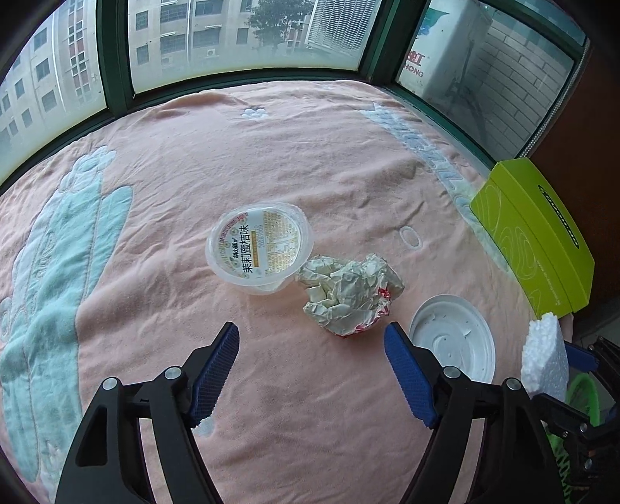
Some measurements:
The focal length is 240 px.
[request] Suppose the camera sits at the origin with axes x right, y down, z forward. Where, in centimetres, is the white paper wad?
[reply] (2.2, 1.6, 12.4)
